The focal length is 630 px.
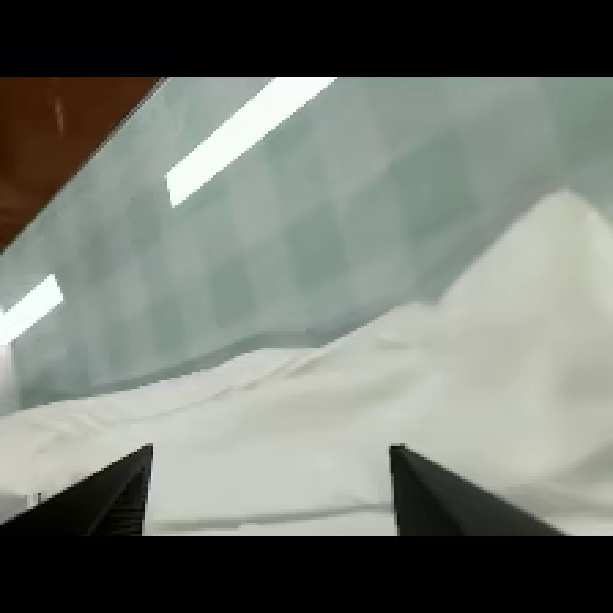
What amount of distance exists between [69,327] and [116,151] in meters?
0.175

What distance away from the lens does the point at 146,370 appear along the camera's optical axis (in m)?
0.491

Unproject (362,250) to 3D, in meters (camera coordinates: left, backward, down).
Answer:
(-0.050, -0.322, -0.046)

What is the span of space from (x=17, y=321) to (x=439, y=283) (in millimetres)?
516

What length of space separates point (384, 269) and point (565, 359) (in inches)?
3.78

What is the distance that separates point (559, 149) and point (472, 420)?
0.120 meters

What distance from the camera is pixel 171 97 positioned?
1.433ft

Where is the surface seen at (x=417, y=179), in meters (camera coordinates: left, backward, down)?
(-0.071, -0.295, -0.076)

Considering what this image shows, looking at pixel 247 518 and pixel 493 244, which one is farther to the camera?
pixel 247 518

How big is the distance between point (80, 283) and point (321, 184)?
29.5cm

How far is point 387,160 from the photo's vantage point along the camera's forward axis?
0.306 m

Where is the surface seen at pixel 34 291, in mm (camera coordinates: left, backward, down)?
(234, -635, -50)

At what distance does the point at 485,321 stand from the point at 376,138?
106 millimetres

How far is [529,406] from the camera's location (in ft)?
0.872

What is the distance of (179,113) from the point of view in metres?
0.429

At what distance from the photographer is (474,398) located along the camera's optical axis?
28.4cm

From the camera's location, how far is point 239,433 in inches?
16.10

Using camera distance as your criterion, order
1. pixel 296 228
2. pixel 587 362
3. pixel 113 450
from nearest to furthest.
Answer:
pixel 587 362 < pixel 296 228 < pixel 113 450

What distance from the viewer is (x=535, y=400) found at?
264mm

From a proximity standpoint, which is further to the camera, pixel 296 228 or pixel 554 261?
pixel 296 228

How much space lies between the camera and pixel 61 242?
57.8 cm

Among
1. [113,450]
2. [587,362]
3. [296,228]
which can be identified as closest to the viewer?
[587,362]
